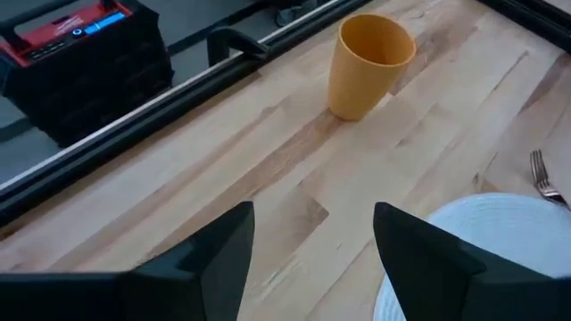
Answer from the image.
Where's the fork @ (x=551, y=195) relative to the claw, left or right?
Right for the fork @ (x=551, y=195).
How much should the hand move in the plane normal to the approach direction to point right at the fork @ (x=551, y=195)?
The gripper should go 11.9 in to the right and 3.8 in down.
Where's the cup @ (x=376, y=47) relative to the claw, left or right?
Right for the cup @ (x=376, y=47).
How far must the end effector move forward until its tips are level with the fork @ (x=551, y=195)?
That'd be 8.3 in.
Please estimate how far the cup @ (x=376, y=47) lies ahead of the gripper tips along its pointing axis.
10.0 in from the fingertips.
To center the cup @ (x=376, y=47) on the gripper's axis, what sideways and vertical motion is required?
The alignment correction needed for the cup @ (x=376, y=47) in gripper coordinates is 3.5 in to the right and 2.6 in up.
